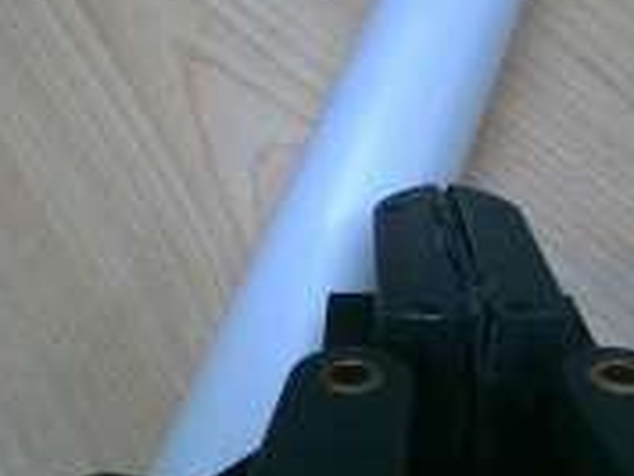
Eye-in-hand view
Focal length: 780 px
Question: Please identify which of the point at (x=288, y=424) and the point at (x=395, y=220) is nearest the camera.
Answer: The point at (x=288, y=424).

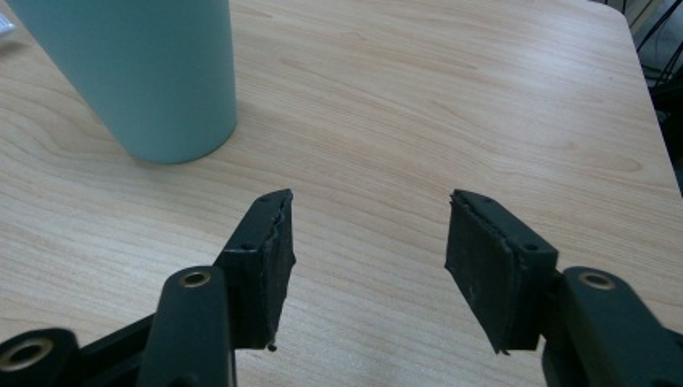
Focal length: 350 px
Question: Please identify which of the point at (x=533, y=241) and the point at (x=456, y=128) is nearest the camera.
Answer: The point at (x=533, y=241).

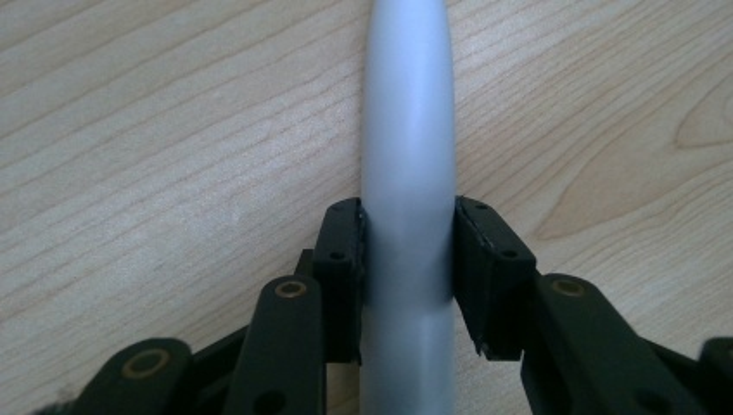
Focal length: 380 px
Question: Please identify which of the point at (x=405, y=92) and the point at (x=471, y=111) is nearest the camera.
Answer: The point at (x=405, y=92).

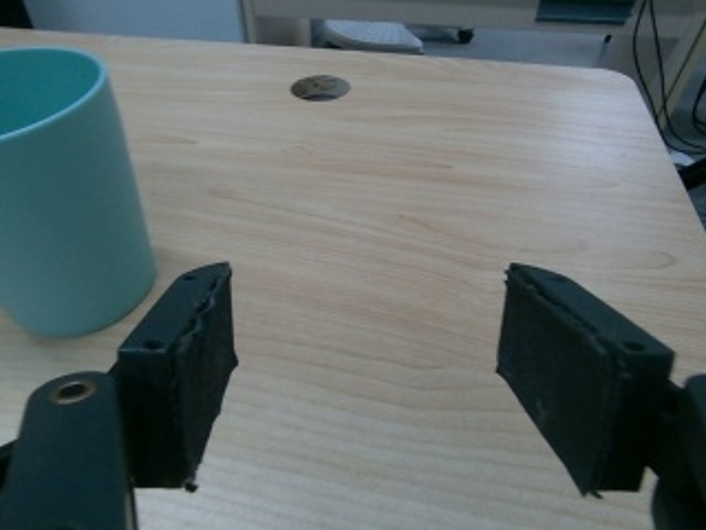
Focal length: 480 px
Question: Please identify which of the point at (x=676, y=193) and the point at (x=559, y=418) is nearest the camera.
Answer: The point at (x=559, y=418).

